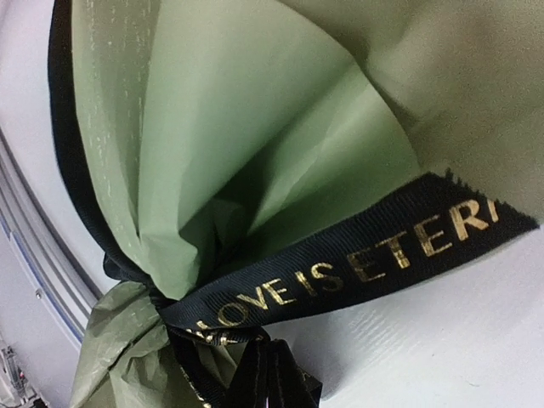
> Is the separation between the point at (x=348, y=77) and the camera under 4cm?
no
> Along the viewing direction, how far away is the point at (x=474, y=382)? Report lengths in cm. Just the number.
10.6
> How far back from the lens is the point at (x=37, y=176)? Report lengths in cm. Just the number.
22.3
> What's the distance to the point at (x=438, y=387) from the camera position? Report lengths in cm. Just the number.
11.4
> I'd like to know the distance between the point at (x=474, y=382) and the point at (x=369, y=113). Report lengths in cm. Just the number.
14.4
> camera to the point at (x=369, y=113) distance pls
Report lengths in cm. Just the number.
8.9
